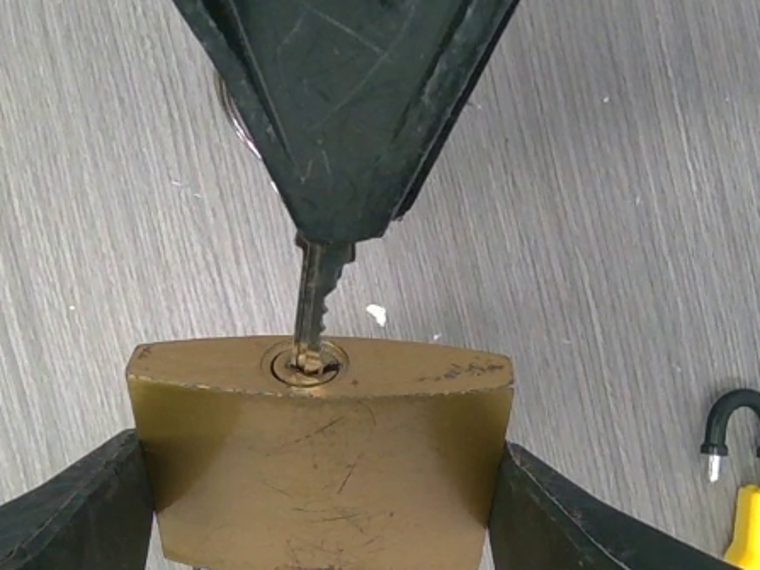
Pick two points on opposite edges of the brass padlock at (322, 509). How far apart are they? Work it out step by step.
True span ≈ 6.5 cm
Opposite edges: (156, 506), (487, 513)
Span in the image = √((487 - 156)² + (513 - 506)²) = 331 px
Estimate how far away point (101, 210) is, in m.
0.33
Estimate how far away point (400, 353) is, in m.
0.13
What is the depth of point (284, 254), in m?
0.32
